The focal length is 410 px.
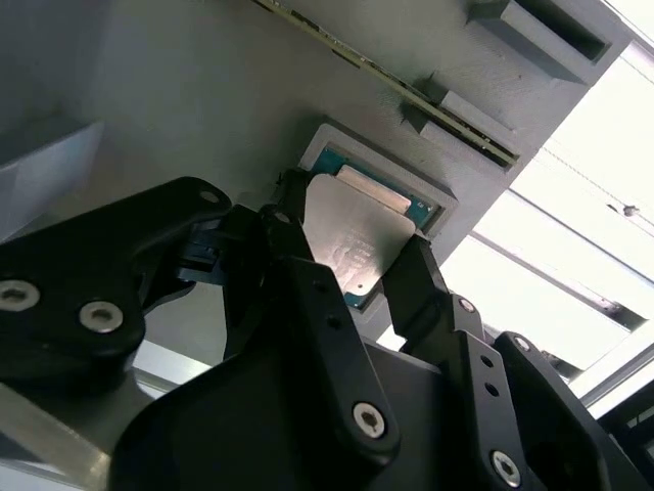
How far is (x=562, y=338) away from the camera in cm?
19.8

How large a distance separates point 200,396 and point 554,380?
0.283ft

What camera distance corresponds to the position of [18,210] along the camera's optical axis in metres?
0.120

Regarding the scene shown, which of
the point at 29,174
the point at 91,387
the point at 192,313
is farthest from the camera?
the point at 192,313

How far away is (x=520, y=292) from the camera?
0.185 metres

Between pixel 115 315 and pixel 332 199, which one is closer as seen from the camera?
pixel 115 315

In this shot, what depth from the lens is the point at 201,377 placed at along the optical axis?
0.067m

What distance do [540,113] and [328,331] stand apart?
11.7 centimetres

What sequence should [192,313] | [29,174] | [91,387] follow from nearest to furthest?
[91,387] → [29,174] → [192,313]

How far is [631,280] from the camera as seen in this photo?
183 mm

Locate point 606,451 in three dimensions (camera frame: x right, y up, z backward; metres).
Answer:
(0.058, -0.043, -0.083)

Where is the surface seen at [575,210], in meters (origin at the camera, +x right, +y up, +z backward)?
(0.104, 0.014, -0.166)

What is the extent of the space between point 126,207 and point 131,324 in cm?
3.4

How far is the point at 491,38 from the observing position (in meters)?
0.130

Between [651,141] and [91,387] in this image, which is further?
[651,141]

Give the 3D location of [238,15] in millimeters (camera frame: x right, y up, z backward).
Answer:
(-27, 72, -127)

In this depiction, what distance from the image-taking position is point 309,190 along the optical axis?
5.31 inches

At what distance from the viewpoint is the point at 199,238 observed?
0.102 m

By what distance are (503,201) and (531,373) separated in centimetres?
8.2

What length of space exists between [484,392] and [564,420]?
0.99 inches

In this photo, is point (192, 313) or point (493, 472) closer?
point (493, 472)

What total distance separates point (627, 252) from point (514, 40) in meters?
0.115

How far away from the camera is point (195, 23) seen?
0.420 feet
